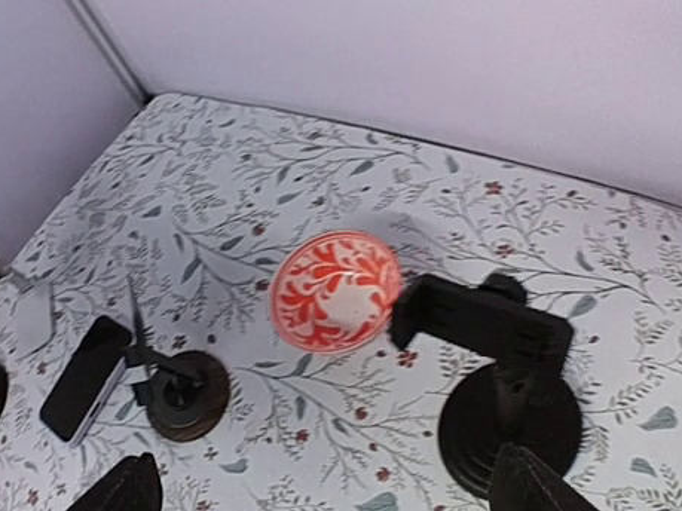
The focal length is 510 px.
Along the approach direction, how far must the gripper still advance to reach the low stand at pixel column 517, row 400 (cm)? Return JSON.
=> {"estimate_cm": 13.9}
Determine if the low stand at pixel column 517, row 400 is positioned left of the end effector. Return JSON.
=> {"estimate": false}
